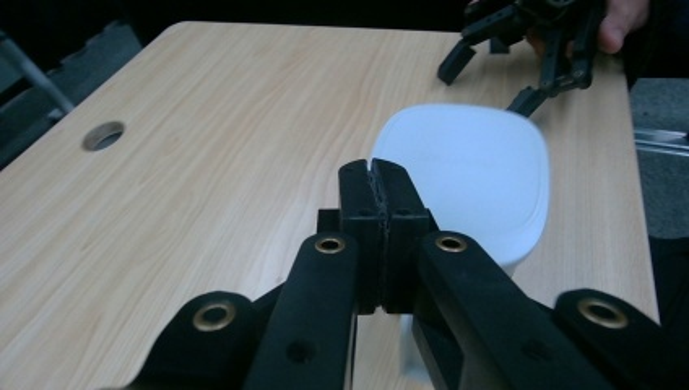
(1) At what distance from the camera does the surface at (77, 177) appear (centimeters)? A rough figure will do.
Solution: The camera is 37 cm from the surface at (77, 177).
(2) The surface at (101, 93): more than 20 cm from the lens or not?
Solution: Yes.
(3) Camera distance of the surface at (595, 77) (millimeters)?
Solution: 345 mm from the camera.
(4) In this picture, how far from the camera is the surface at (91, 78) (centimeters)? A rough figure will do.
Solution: 188 cm or so.
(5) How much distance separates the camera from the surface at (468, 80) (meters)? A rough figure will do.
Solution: Close to 0.37 m.
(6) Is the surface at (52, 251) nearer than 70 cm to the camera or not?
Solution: Yes.
